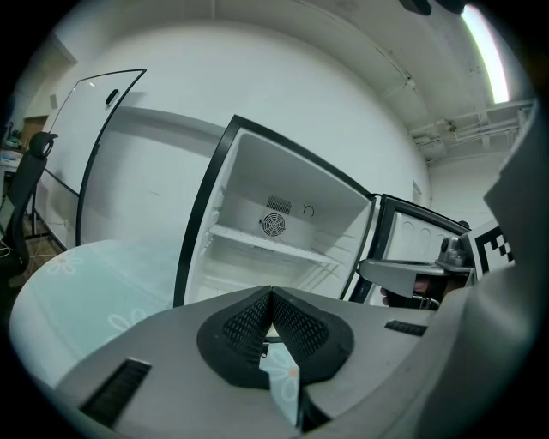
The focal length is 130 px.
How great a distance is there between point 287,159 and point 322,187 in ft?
0.426

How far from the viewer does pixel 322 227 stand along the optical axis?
46.2 centimetres

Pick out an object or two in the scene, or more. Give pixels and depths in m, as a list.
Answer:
- fridge (256, 189): 0.423 m

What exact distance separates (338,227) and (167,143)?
3.529ft

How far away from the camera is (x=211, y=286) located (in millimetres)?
366

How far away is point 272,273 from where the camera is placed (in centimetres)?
47.2

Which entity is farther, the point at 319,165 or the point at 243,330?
the point at 319,165

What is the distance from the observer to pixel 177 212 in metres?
0.687

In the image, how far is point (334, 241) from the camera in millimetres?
392

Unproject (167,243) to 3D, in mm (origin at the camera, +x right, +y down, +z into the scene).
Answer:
(-681, 153, 679)

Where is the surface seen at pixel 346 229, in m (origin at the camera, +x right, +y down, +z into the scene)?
(0.217, 0.028, 0.360)

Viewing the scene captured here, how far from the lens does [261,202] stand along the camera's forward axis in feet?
1.414

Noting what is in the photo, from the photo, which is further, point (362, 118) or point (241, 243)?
point (362, 118)

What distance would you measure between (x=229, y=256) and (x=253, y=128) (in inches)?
14.88

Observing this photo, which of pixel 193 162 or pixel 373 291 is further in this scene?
pixel 193 162

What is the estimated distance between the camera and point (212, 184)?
19.6 cm

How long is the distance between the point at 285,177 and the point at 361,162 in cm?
94.5

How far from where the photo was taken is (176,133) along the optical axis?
639 millimetres
